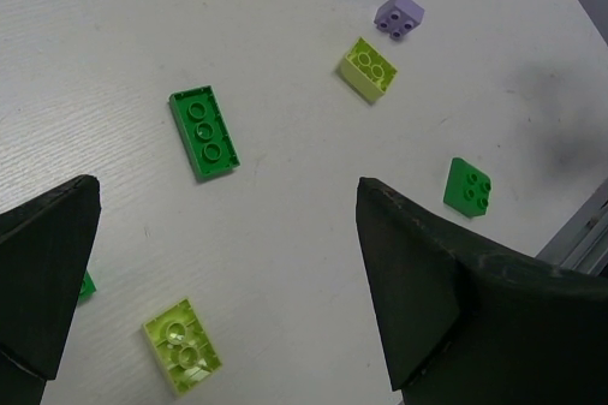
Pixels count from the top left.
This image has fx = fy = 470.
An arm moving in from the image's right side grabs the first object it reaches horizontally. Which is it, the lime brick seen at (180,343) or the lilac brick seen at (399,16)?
the lilac brick
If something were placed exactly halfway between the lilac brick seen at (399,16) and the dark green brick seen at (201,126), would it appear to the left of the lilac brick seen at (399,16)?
yes
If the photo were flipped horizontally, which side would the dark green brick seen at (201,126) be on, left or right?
right
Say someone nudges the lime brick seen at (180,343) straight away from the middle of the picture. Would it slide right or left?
left
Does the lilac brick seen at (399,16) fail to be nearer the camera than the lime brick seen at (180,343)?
yes
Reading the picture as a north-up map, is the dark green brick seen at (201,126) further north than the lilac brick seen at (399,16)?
no
